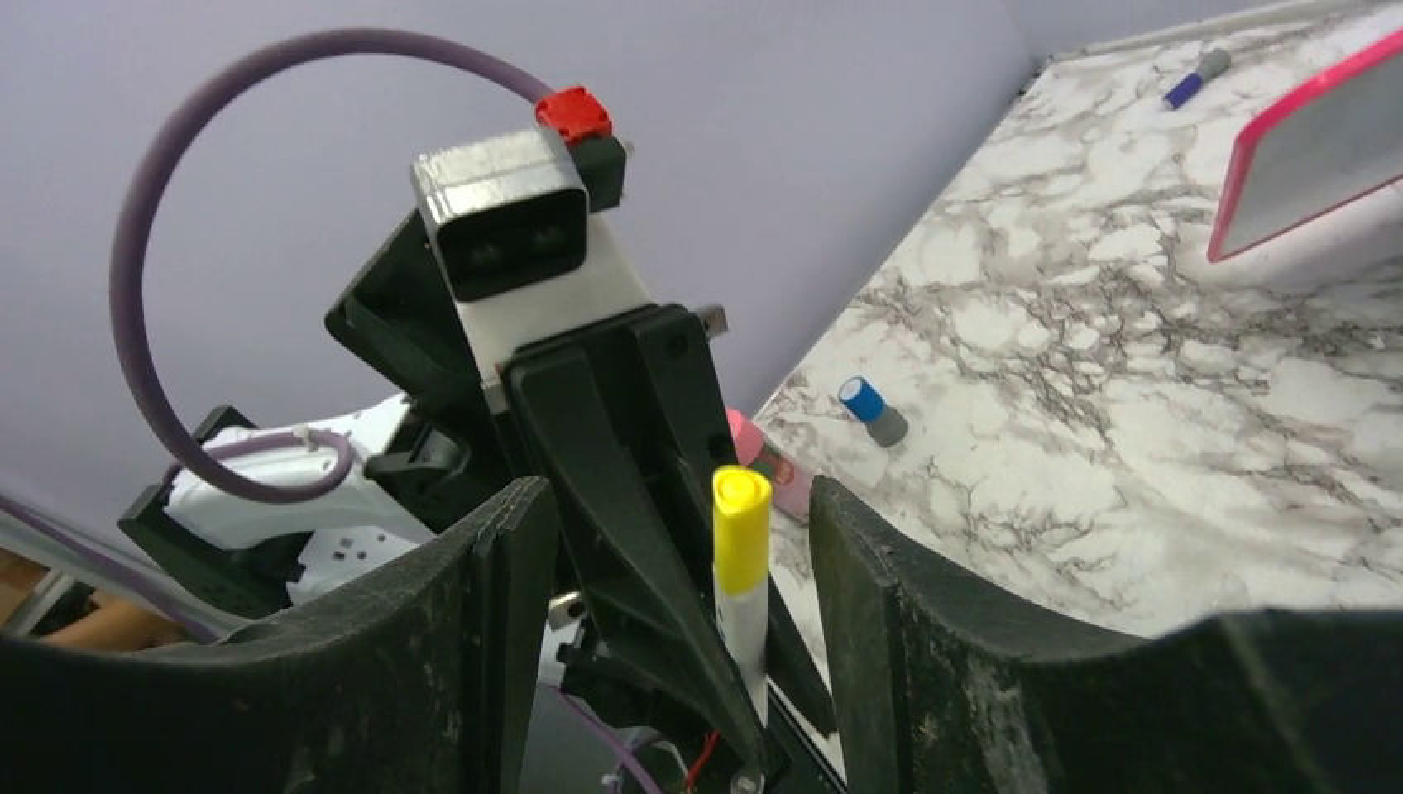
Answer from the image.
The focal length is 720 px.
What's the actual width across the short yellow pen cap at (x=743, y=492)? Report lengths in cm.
about 1.1 centimetres
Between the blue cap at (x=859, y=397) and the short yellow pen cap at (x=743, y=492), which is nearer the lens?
the short yellow pen cap
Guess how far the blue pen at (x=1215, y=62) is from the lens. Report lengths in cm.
about 62.0 centimetres
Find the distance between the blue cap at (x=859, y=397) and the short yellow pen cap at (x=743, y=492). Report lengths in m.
about 0.465 metres
